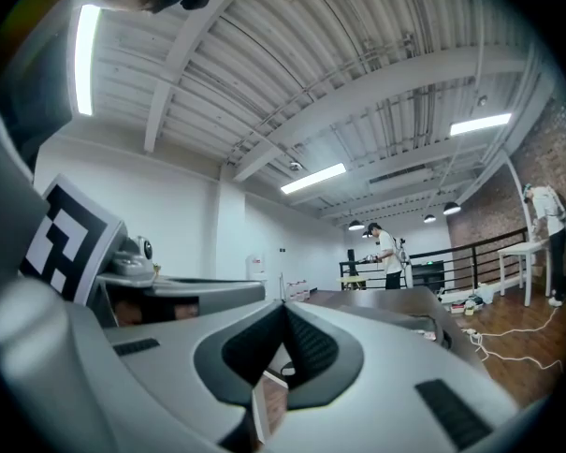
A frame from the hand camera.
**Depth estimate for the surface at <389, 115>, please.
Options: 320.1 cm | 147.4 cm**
147.4 cm

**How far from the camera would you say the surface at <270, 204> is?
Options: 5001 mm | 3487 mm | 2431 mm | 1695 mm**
3487 mm

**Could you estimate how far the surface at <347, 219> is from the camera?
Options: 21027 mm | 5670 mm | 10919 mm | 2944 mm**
5670 mm

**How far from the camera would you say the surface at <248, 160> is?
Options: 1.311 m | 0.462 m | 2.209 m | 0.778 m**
2.209 m

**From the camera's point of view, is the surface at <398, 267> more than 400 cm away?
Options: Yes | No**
No

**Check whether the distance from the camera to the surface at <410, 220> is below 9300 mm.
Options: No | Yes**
Yes

